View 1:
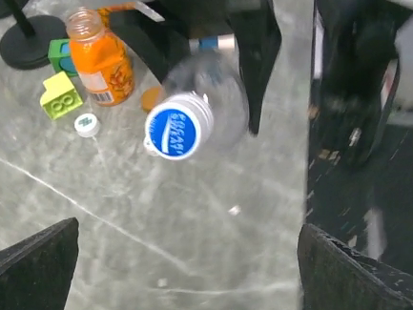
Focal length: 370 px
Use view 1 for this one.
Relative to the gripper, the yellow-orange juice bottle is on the left.
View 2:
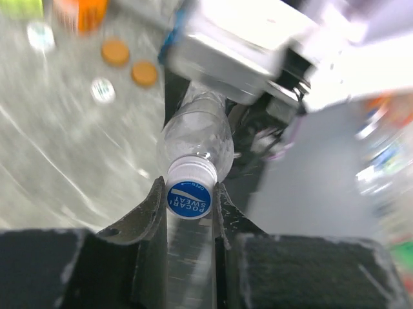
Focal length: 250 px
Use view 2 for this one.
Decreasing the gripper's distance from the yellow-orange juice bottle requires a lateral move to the left.
